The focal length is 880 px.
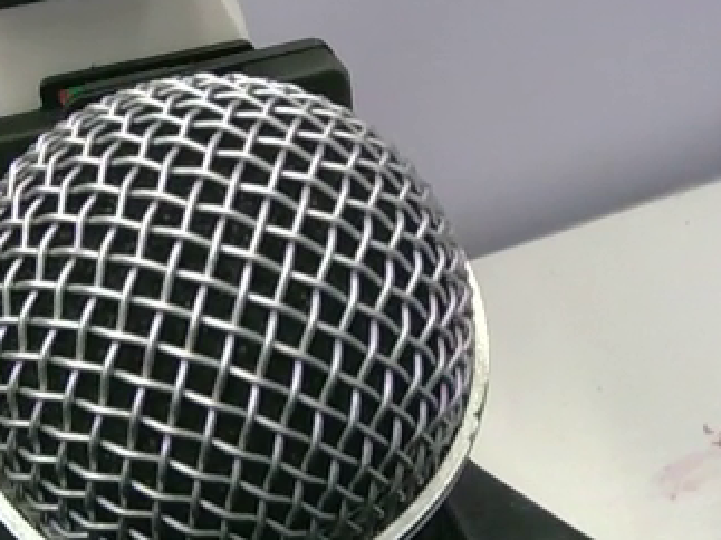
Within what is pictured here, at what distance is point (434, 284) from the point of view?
0.09 metres

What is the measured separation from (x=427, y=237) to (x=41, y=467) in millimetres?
42

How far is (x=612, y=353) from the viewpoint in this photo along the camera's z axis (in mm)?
801

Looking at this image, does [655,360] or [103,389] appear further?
[655,360]

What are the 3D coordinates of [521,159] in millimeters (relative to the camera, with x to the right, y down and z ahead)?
(168, -116, 946)

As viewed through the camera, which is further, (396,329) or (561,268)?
(561,268)

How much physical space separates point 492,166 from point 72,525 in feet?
2.93

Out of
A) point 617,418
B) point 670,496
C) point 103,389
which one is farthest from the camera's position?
point 617,418

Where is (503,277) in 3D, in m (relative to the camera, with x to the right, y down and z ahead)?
(0.148, 0.009, 0.930)

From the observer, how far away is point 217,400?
0.244ft

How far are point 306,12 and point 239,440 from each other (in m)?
0.80

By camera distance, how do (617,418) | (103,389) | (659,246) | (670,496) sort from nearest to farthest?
(103,389) < (670,496) < (617,418) < (659,246)

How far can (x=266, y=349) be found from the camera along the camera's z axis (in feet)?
0.25

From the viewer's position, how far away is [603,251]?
0.91m

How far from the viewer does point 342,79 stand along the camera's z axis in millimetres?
204

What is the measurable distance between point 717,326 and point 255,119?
0.77 m

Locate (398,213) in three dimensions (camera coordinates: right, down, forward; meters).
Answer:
(0.003, -0.005, 0.084)

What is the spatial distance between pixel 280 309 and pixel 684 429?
70.3 cm

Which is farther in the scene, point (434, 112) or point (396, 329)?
point (434, 112)

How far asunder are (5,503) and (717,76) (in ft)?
3.08

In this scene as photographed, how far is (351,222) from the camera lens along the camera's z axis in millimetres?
81

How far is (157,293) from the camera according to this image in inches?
2.97

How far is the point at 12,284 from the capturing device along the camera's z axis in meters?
0.08
